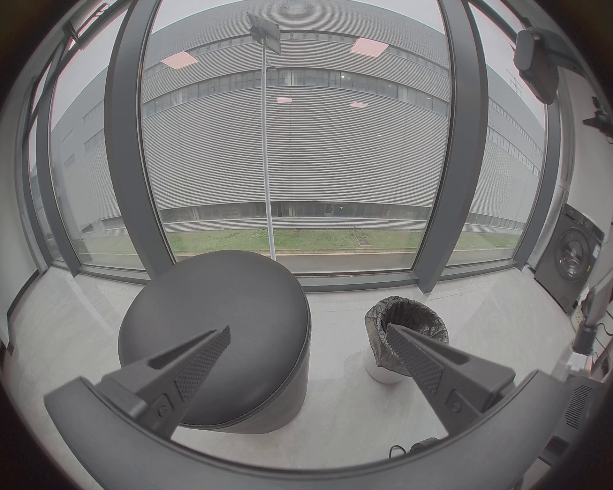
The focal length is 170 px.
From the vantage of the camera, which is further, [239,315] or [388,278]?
[388,278]

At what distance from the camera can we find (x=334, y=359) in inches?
21.22

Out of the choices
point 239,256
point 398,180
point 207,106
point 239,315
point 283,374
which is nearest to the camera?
point 283,374

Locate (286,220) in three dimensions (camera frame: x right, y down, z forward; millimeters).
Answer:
(-90, -115, 737)

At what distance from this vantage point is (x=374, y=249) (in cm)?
83.8

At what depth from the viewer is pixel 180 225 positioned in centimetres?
71.2

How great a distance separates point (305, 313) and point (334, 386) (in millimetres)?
453

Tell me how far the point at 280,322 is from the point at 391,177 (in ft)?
2.391

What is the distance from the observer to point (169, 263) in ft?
2.510

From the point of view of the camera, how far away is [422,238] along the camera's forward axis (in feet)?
2.640

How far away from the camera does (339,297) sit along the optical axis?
0.807 meters

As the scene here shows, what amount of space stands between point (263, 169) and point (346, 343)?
789 millimetres

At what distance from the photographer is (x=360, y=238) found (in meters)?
0.800

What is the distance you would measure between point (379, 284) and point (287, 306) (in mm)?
759

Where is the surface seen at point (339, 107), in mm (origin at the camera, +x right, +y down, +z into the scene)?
(125, -527, 512)

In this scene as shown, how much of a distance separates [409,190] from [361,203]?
0.247 m

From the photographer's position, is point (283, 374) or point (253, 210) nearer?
point (283, 374)

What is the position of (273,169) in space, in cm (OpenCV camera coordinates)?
(-13.3, -30.8, 62.2)

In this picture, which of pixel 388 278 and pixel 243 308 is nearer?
pixel 243 308

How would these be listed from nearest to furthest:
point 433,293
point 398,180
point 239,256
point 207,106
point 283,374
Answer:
1. point 283,374
2. point 239,256
3. point 207,106
4. point 398,180
5. point 433,293

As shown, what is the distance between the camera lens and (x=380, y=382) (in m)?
0.440

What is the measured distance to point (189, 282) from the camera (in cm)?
24.2

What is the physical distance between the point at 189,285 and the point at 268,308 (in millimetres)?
145
